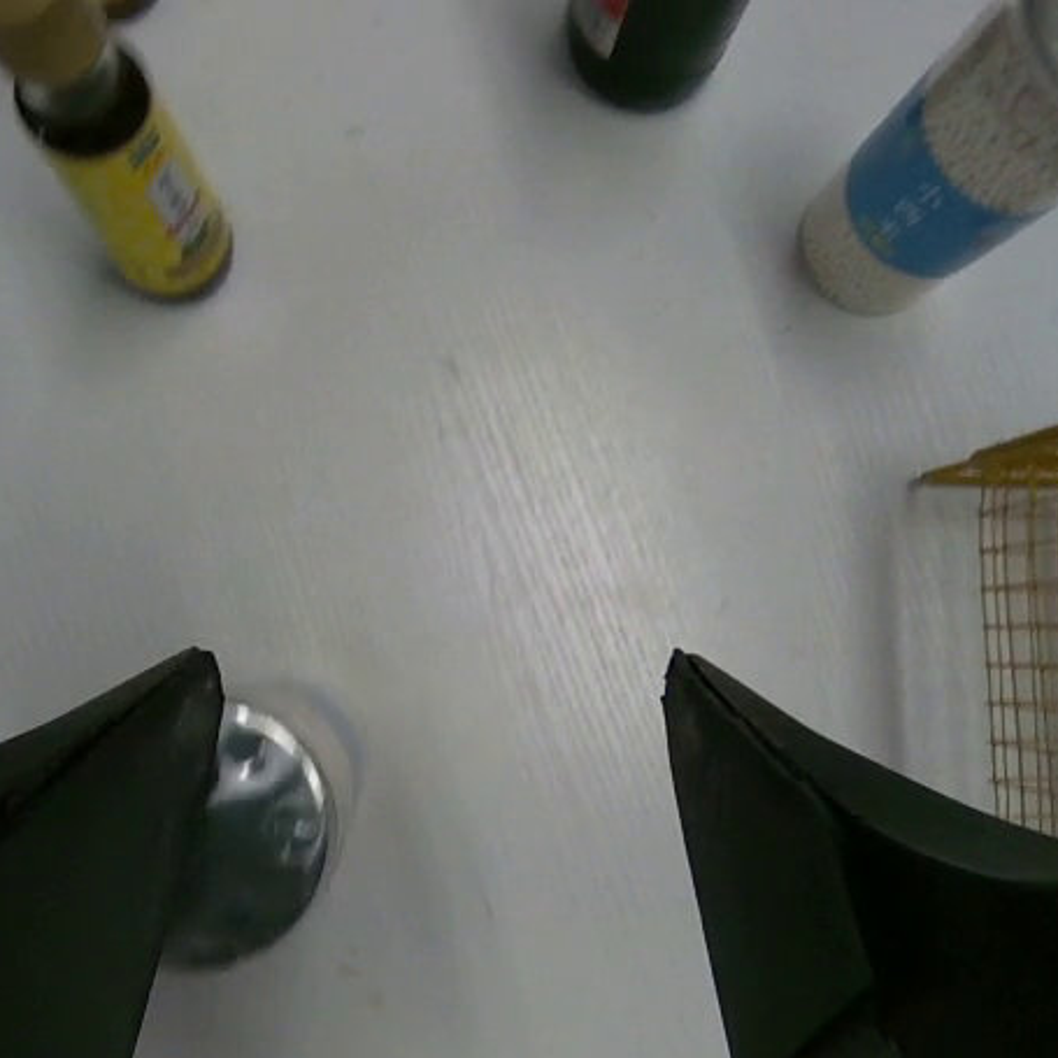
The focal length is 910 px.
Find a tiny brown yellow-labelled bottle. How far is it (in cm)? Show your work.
Position in the image: (89, 105)
Edge pixels: (54, 165), (160, 103)
Size in the image = √((160 - 54)² + (165 - 103)²) = 123 px
Real size ≈ 3.4 cm
Distance from the camera = focal length · real size / size in the image = 910 · 3.4 / 123 = 25.2 cm
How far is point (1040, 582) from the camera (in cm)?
35.6
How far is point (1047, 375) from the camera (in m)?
0.366
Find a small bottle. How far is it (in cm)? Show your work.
Position in the image: (647, 52)
Edge pixels: (573, 55), (719, 55)
Size in the image = 719 - 573 = 146 px
Real size ≈ 5.5 cm
Distance from the camera = focal length · real size / size in the image = 910 · 5.5 / 146 = 34.3 cm
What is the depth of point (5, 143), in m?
0.346
